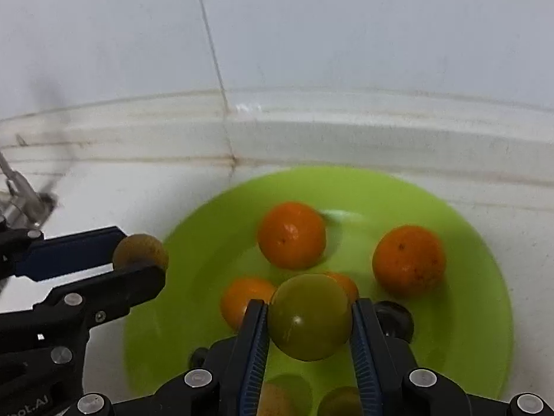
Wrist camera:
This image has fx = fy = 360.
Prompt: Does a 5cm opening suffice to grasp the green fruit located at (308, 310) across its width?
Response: Yes.

